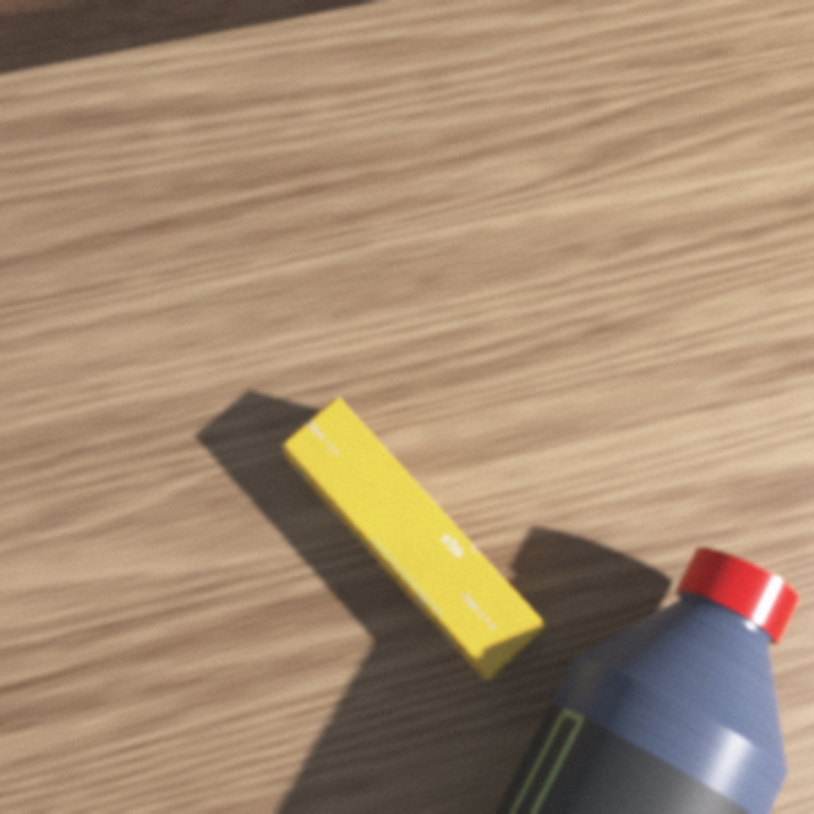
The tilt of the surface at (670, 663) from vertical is 47°.
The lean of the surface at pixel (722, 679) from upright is 58°.
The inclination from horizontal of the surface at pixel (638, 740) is 25°.
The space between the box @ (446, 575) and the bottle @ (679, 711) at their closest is 1.1 cm.
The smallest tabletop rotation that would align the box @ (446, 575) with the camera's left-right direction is 48°.
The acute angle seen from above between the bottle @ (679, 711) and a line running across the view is 60°.
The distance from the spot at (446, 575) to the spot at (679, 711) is 7.3 cm.
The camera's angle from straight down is 13°.
